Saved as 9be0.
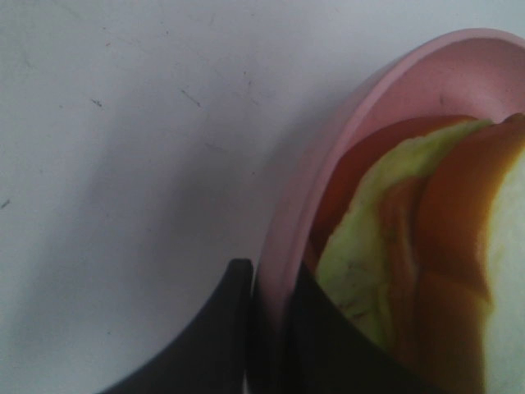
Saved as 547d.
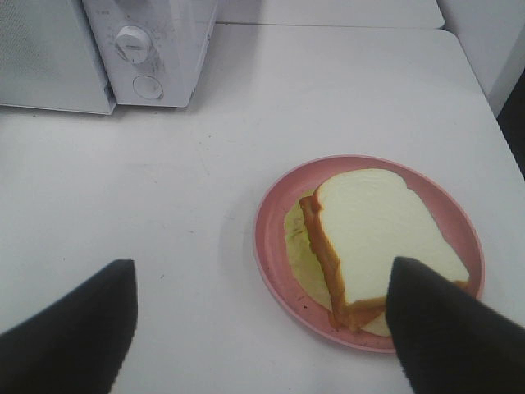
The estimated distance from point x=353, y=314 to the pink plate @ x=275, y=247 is 9.9 centimetres.
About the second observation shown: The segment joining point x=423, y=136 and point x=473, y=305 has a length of 46.8 centimetres.
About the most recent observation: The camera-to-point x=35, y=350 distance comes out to 7.2 centimetres.
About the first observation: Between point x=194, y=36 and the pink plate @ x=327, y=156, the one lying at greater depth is point x=194, y=36.
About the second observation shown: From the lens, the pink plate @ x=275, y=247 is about 39.8 centimetres away.
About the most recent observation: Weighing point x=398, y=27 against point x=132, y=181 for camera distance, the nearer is point x=132, y=181.
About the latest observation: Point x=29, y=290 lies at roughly 38.3 centimetres from the camera.
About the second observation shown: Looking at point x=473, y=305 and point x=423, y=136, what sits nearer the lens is point x=473, y=305.
